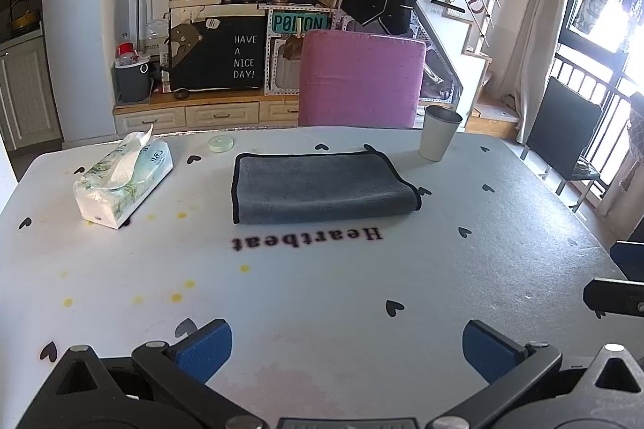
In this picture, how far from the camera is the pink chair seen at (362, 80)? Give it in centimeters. It's 188.4 centimeters away.
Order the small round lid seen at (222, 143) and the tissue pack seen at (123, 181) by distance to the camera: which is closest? The tissue pack.
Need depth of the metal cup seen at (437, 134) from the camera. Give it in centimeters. Approximately 67.3 centimeters.
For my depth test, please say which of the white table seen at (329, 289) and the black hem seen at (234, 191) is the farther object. It would be the black hem.
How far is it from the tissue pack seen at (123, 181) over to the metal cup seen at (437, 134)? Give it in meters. Somewhere around 0.583 meters.
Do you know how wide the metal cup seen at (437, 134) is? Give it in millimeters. Looks like 65 millimeters.
